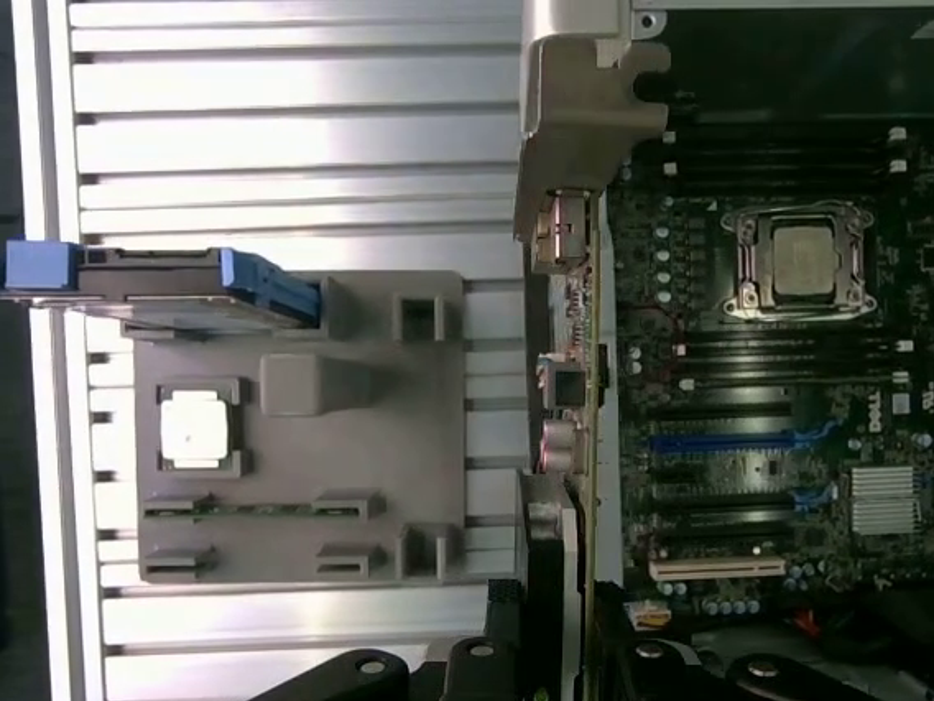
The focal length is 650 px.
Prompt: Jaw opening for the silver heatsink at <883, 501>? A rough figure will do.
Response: 4cm

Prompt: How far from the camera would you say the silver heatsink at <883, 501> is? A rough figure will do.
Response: 43cm

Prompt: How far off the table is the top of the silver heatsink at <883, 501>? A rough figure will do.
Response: 2cm

